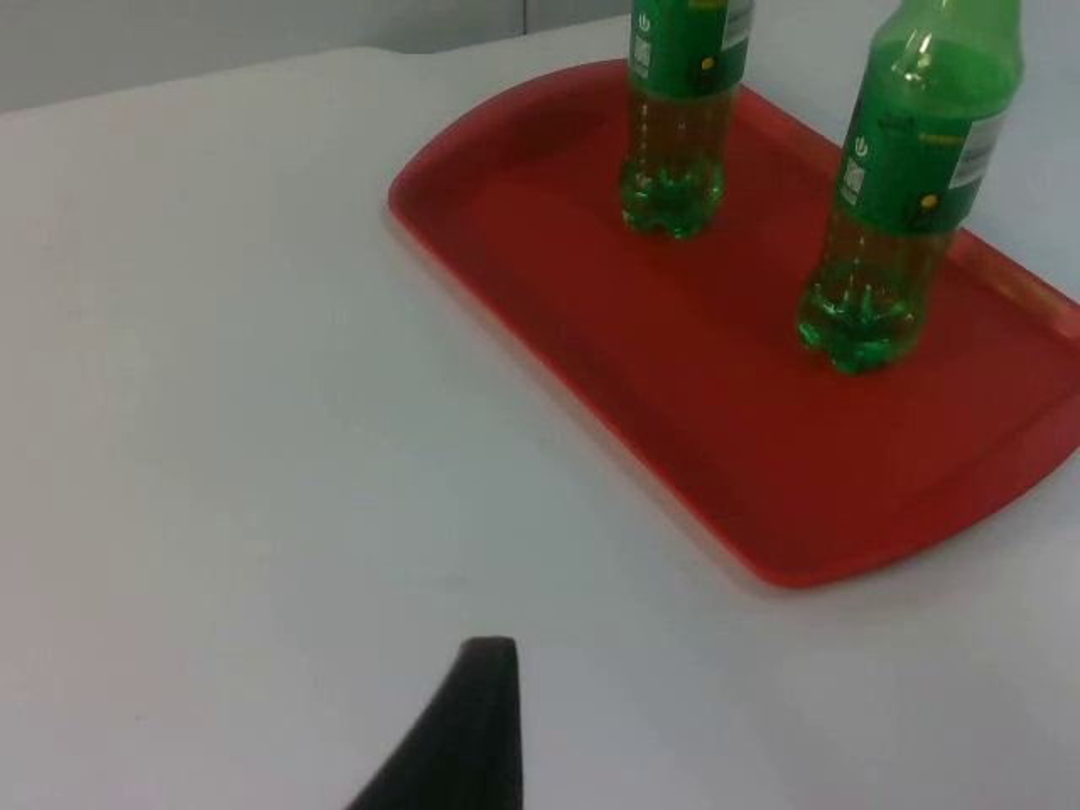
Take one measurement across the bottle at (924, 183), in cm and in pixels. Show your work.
Actual size: about 5.9 cm
Edges: (843, 162), (975, 197)
Size in pixels = sqrt((975 - 843)^2 + (197 - 162)^2) = 137 px
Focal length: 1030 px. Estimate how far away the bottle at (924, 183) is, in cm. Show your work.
Depth = focal length * actual size / size in pixels = 1030 * 5.9 / 137 = 44.4 cm
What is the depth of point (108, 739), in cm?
40.5
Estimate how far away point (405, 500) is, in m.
0.48
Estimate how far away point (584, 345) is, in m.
0.55
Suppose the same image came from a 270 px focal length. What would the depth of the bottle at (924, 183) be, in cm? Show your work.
Depth = focal length * actual size / size in pixels = 270 * 5.9 / 137 = 11.6 cm
